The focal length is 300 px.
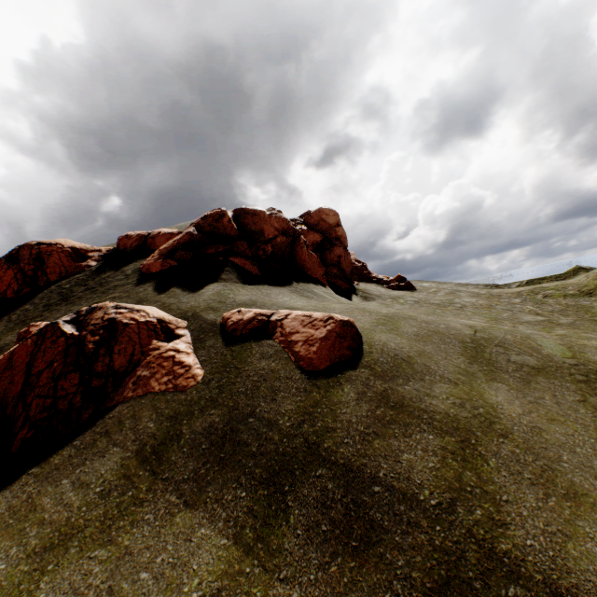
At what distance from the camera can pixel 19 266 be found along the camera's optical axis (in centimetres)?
1816

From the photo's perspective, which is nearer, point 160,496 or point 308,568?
point 308,568

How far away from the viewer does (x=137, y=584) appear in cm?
486

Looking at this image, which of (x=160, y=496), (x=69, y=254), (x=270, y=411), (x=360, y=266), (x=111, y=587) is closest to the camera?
(x=111, y=587)

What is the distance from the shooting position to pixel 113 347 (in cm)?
961

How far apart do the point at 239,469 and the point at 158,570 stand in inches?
78.5

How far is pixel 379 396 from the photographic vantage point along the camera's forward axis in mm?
7715

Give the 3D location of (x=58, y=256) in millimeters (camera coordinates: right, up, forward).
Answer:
(-15251, 2695, 18953)

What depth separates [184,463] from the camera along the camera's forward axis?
266 inches

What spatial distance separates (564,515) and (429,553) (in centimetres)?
275

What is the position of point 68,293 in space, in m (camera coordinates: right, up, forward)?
(-12.59, 0.28, 16.34)

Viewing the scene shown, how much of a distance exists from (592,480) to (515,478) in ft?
5.88

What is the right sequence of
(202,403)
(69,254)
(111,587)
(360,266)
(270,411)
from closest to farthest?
1. (111,587)
2. (270,411)
3. (202,403)
4. (69,254)
5. (360,266)

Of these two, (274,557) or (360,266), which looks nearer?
(274,557)

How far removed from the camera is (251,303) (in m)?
12.7

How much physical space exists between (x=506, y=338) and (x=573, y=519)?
28.4ft

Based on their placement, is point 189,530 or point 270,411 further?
point 270,411

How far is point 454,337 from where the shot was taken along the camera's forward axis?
476 inches

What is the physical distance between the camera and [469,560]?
15.5 ft

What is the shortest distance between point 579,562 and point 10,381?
46.8ft

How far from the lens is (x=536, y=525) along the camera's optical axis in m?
5.18

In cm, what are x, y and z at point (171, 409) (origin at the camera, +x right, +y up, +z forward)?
(-346, -300, 810)

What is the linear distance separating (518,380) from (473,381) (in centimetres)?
210
